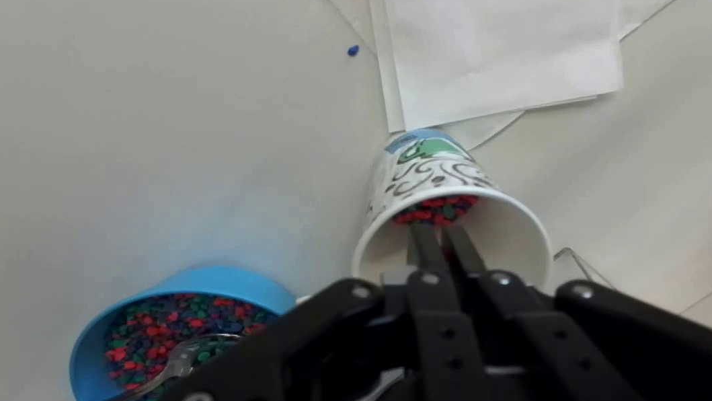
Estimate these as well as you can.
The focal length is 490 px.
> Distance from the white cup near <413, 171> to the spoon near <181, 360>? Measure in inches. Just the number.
8.6
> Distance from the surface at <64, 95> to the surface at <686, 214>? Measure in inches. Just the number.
15.9
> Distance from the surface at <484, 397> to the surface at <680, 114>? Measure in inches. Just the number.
11.8
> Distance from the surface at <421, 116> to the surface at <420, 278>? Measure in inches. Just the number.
7.3
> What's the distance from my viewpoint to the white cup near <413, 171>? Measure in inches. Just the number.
9.2
